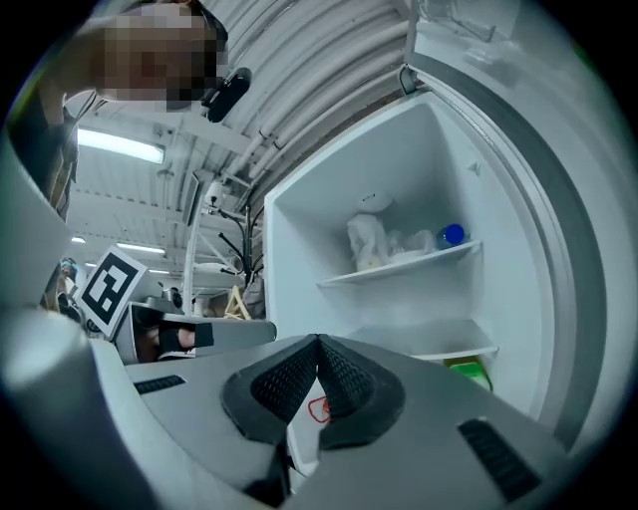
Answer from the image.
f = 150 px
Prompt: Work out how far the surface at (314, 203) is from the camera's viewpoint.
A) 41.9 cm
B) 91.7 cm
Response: A)

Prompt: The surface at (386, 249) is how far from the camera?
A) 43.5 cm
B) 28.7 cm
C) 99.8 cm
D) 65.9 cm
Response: A)

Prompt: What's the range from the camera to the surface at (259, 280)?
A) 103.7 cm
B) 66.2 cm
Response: B)

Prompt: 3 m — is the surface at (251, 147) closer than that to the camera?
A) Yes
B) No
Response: A)

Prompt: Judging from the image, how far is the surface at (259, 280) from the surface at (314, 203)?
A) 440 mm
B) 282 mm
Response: A)

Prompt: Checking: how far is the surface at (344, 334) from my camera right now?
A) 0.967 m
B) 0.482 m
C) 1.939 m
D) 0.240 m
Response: B)

